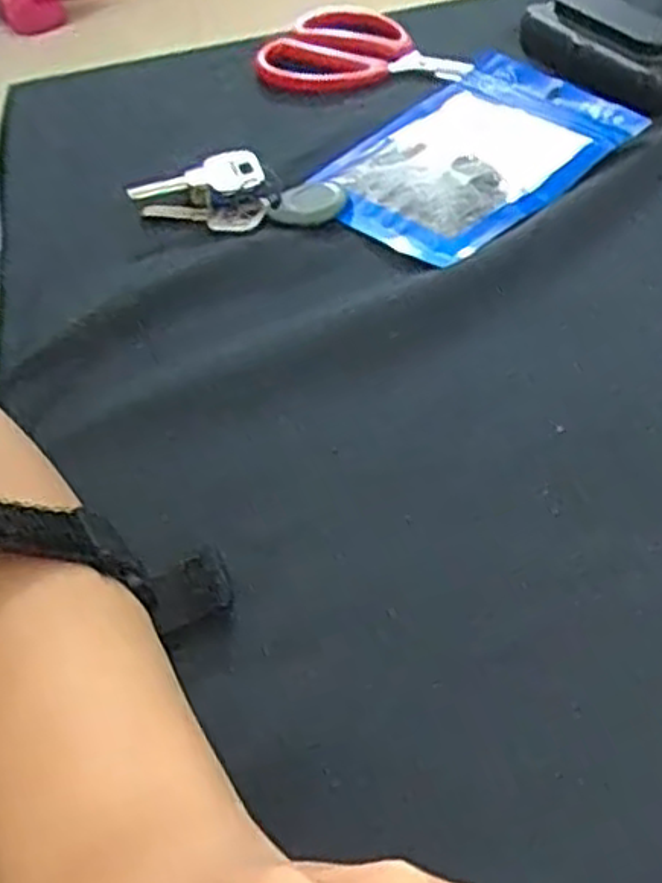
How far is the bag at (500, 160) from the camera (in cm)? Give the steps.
Edges: (312, 180), (647, 121)
Actual size ≈ 15.0 cm
Size in pixels = √((647 − 312)² + (180 − 121)²) = 340 px
Focal length ≈ 950 px
Depth = focal length × actual size ÷ size in pixels = 950 × 15.0 ÷ 340 = 41.9 cm
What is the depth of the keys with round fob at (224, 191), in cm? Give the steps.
Edges: (138, 204), (338, 184)
Actual size ≈ 8.7 cm
Size in pixels = √((338 − 138)² + (204 − 184)²) = 201 px
Depth = focal length × actual size ÷ size in pixels = 950 × 8.7 ÷ 201 = 41.1 cm
